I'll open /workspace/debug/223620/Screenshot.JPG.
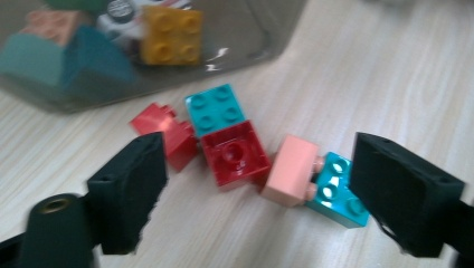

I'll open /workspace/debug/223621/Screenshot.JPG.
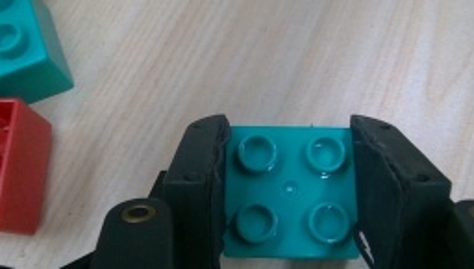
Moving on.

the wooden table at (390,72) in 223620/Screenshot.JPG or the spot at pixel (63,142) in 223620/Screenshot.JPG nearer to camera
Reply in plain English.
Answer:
The spot at pixel (63,142) in 223620/Screenshot.JPG is in front.
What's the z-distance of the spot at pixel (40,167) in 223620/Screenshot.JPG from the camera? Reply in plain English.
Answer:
Its depth is about 16 centimetres.
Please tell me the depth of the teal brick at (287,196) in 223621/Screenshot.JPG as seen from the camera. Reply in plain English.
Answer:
Around 9 centimetres.
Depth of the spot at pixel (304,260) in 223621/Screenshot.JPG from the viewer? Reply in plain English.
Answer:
11 centimetres from the camera.
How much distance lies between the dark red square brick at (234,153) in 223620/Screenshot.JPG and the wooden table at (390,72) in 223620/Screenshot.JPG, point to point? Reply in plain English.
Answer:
Straight line: 15 centimetres.
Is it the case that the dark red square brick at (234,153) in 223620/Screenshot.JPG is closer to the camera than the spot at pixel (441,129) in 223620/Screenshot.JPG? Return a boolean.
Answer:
True
